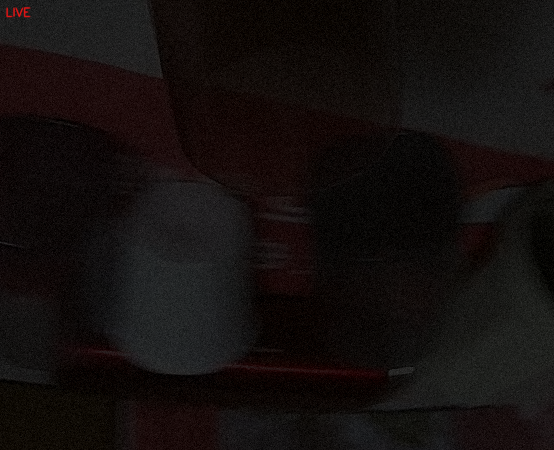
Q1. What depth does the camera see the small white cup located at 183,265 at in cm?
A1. 23.4 centimeters

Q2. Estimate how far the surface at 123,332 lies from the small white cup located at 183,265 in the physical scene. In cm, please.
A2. 5.6 centimeters

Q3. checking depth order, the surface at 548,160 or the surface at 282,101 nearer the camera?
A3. the surface at 282,101

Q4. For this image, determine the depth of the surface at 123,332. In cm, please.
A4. 26.9 centimeters

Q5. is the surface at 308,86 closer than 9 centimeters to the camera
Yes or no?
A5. no

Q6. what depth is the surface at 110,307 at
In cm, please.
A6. 25.9 centimeters

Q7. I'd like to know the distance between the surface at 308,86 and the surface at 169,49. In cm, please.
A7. 3.0 centimeters

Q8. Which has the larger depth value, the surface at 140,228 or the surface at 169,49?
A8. the surface at 140,228

